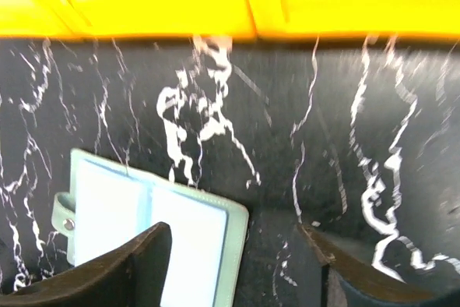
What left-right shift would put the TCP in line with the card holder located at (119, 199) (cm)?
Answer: left: 9.2 cm
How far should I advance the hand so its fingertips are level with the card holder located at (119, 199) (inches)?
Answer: 3.3 in
